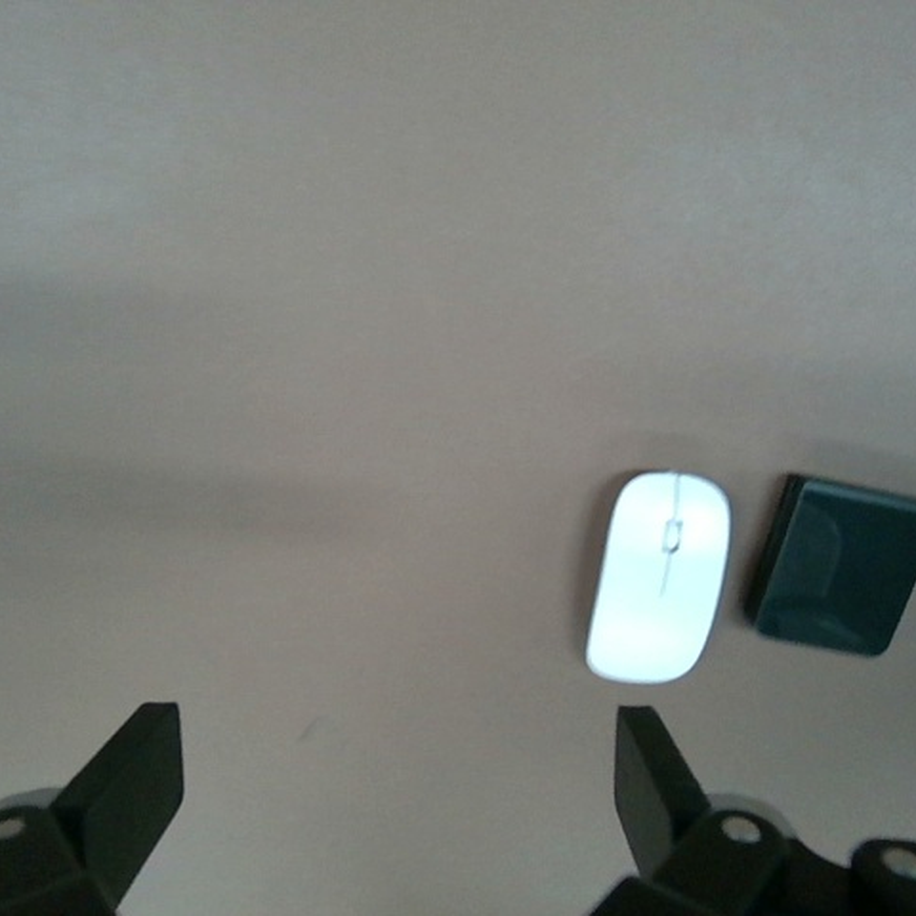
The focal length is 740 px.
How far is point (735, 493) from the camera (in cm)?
36.2
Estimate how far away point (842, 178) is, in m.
0.321
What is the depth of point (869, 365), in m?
0.344
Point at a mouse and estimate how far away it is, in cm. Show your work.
Location: (659, 575)
Edges: (641, 682), (680, 474)
Apparent size = √((680 - 641)² + (682 - 474)²) = 212 px
Actual size ≈ 10.8 cm
Distance = focal length · actual size / apparent size = 740 · 10.8 / 212 = 37.7 cm
